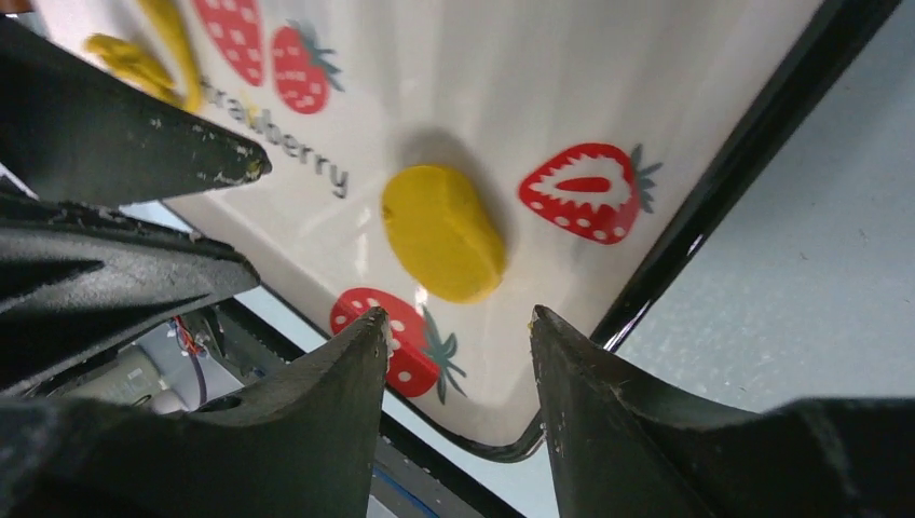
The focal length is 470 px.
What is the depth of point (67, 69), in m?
0.13
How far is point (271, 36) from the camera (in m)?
0.18
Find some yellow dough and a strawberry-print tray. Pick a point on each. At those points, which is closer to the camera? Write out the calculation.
Yellow dough: at (446, 242), depth ≈ 16.2 cm
Strawberry-print tray: at (576, 99), depth ≈ 12.1 cm
Compare the depths: 12.1 < 16.2
Closer: strawberry-print tray
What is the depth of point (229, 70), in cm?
20.7
